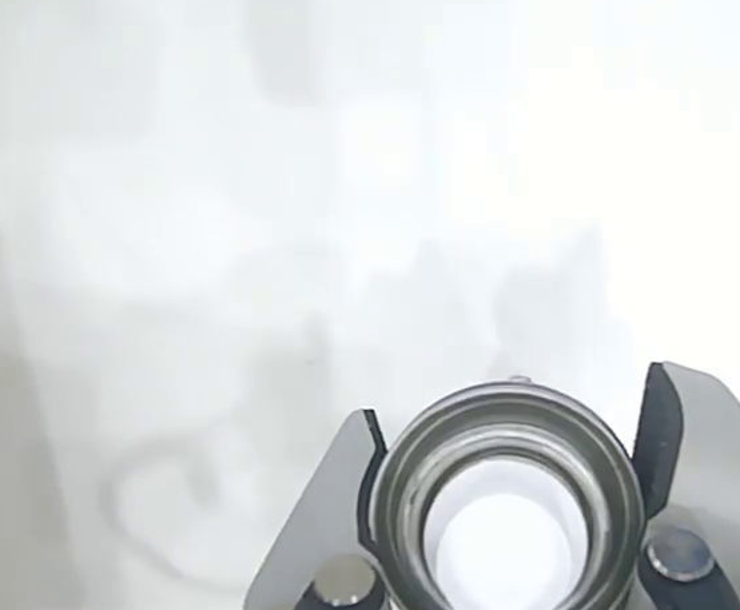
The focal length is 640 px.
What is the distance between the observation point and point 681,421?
9.3 cm

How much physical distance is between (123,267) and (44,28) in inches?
2.56

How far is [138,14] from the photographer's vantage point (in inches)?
7.55

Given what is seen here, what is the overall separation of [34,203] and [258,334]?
0.071 metres

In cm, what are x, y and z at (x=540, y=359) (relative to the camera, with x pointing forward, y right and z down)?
(18.9, 4.9, 1.7)

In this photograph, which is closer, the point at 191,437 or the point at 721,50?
the point at 721,50

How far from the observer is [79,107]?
20.2 cm

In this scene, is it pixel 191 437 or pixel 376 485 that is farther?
pixel 191 437

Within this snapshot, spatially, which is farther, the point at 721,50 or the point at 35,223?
the point at 35,223

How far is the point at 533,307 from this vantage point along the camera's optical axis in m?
0.186

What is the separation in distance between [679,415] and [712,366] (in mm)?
98

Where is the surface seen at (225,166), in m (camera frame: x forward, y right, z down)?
(0.197, -0.039, -0.036)

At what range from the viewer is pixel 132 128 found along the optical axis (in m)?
0.200

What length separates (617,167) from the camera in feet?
0.562

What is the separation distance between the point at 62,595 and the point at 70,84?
0.174m

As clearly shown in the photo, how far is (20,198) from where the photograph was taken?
213 mm

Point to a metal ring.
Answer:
[609,535]

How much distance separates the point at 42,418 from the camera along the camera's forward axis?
23.2cm
